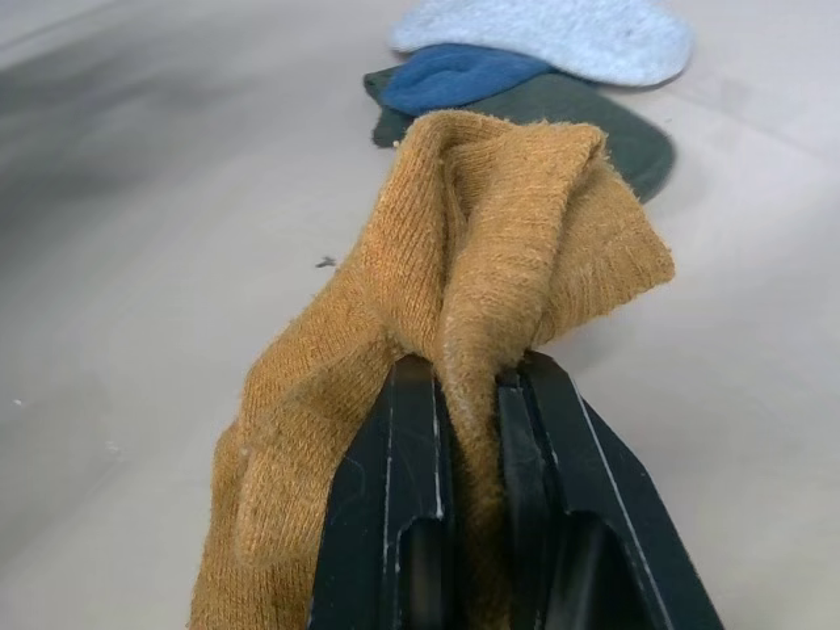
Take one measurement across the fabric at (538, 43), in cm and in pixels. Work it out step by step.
Real span ≈ 17.6 cm
Endpoints: (391, 43), (692, 43)
Span in pixels = 692 - 391 = 301 px
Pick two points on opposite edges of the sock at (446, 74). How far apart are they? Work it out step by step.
Real span ≈ 7.8 cm
Endpoints: (385, 90), (525, 56)
Span in pixels = √((525 - 385)² + (90 - 56)²) = 144 px
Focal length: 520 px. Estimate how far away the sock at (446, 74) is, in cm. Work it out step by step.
Distance from the camera = focal length · real span / span in pixels = 520 · 7.8 / 144 = 28.2 cm
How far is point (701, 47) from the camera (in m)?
0.281
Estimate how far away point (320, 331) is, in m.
0.106
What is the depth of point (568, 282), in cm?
9.2
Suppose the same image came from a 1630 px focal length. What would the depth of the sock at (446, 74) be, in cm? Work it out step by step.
Distance from the camera = focal length · real span / span in pixels = 1630 · 7.8 / 144 = 88.3 cm
